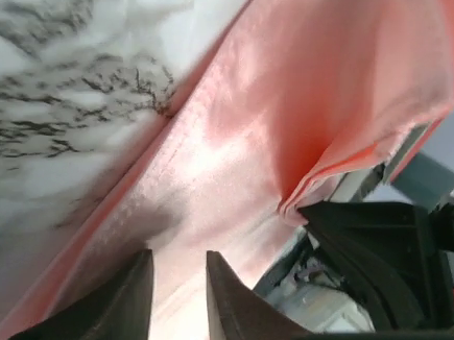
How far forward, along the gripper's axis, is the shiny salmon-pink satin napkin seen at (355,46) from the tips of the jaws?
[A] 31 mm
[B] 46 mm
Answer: [B] 46 mm
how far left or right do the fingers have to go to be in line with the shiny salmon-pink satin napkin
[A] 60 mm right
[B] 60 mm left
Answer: [A] 60 mm right
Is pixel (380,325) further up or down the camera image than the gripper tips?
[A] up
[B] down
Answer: [B] down
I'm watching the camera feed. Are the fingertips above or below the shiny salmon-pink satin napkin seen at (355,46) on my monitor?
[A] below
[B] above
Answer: [A] below
